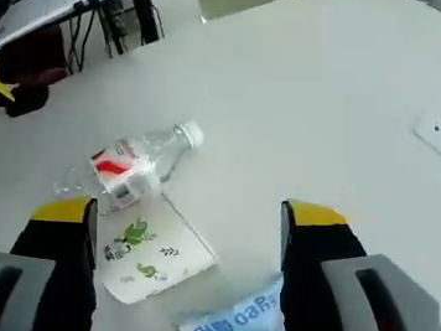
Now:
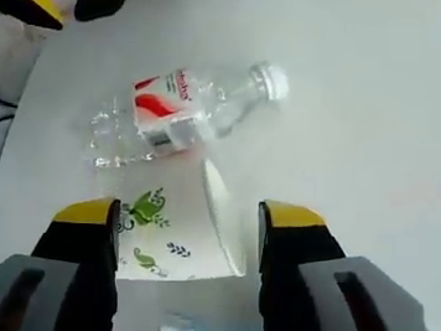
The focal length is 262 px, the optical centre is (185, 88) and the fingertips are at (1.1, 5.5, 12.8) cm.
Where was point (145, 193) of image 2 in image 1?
[129, 226]
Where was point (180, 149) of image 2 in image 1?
[136, 198]
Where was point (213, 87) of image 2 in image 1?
[150, 144]
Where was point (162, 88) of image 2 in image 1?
[114, 154]
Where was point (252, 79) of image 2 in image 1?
[175, 134]
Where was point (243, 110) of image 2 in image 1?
[174, 160]
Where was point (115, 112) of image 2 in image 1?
[73, 182]
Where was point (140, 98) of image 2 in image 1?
[99, 165]
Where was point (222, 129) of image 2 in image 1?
[163, 177]
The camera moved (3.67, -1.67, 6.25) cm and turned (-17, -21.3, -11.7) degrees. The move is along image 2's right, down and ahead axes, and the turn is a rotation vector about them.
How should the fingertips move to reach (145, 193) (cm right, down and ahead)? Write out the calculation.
Same point in image 1: (129, 226)
Lens distortion: too large to triangulate
Depth by eye ≈ 13.8 cm
Right of the camera ≈ -2.2 cm
Down from the camera ≈ 5.9 cm
From the fingertips = (right, down, depth) - fingertips = (-2.2, 5.9, 13.8) - (1.1, 5.5, 12.8) = (-3.3, 0.4, 1.0) cm
Between the fingers? maybe
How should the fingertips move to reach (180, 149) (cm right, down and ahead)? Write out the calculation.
Same point in image 1: (136, 198)
Lens distortion: too large to triangulate
Depth by eye ≈ 19.7 cm
Right of the camera = (x - centre x) · depth / focal length = (180 - 185) · 19.7 / 262 = -0.4 cm
Down from the camera = (y - centre y) · depth / focal length = (149 - 88) · 19.7 / 262 = 4.6 cm
From the fingertips = (right, down, depth) - fingertips = (-0.4, 4.6, 19.7) - (1.1, 5.5, 12.8) = (-1.5, -0.9, 6.9) cm
Between the fingers? no
